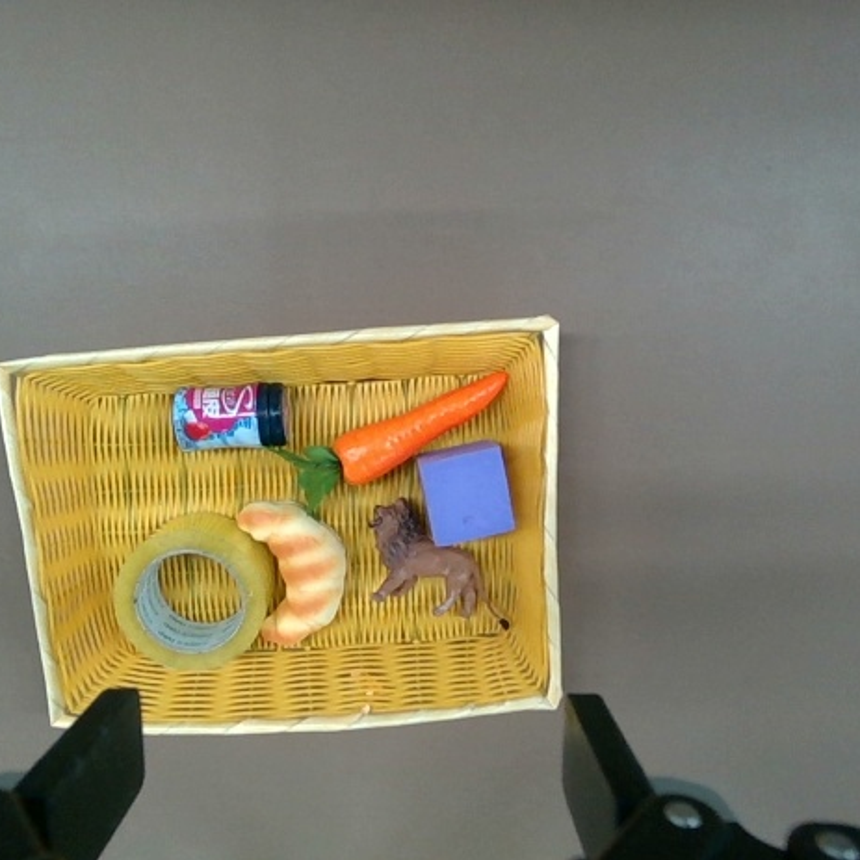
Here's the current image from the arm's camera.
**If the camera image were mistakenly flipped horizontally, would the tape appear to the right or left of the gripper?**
Right

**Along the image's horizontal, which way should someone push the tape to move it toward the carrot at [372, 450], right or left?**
Right

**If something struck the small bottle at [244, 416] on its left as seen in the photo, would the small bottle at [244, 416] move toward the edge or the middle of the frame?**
The middle

